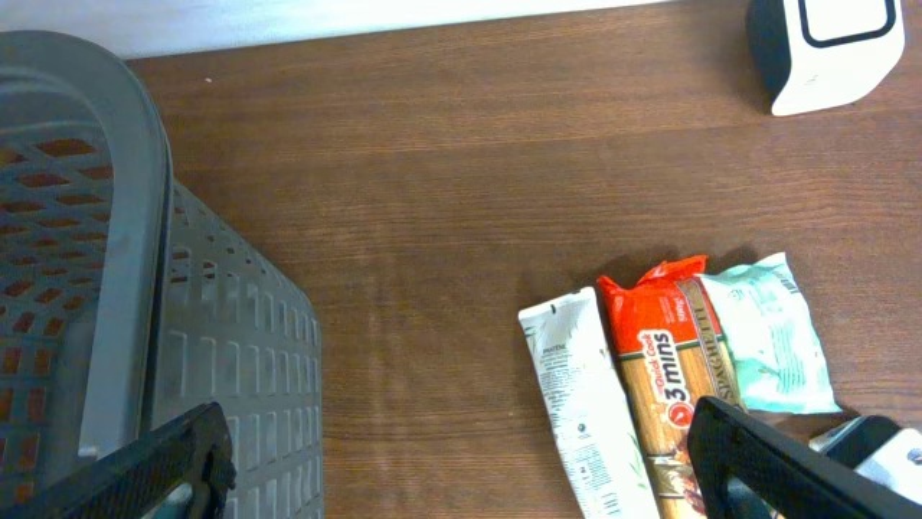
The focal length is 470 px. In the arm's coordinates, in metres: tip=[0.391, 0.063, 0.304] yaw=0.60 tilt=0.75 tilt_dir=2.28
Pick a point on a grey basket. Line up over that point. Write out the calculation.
Grey basket: pixel (139, 251)
Spot straight below the gripper: (500, 406)
Gap right in the picture: about -0.106 m
Gap up in the picture: about 0.048 m
Picture right, in the arm's axes = (cos(yaw), sin(yaw)) = (cos(0.60), sin(0.60)) = (0.825, 0.565)
Picture up, in the arm's axes = (-sin(yaw), cos(yaw)) = (-0.565, 0.825)
Move = gap right * picture right + gap up * picture up = -0.106 * (0.825, 0.565) + 0.048 * (-0.565, 0.825) = (-0.115, -0.020) m
New position = tip + move = (0.391, 0.063) + (-0.115, -0.020) = (0.276, 0.043) m
Distance to move = sqrt((-0.115)^2 + (-0.020)^2) = 0.117 m
Lined up before moving (within 0.02 m)? 0.117 >= 0.02, so no
